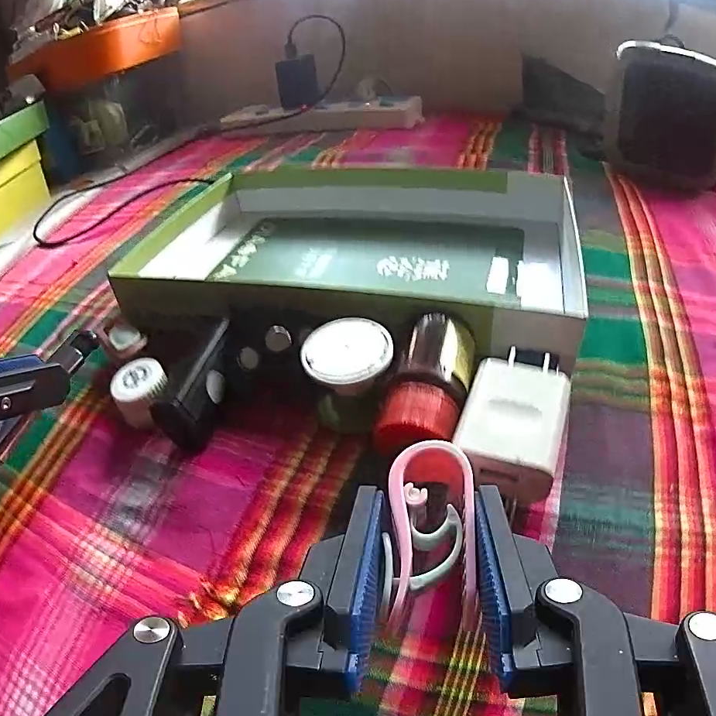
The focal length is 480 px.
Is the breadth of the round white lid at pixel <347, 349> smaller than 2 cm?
no

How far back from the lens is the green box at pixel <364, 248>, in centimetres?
28.2 cm

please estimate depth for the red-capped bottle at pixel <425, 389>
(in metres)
0.163 m

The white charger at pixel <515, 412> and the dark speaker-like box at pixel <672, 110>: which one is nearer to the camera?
the white charger

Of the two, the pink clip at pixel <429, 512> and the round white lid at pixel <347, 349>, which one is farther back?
the round white lid

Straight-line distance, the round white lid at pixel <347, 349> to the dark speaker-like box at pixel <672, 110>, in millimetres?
368 mm

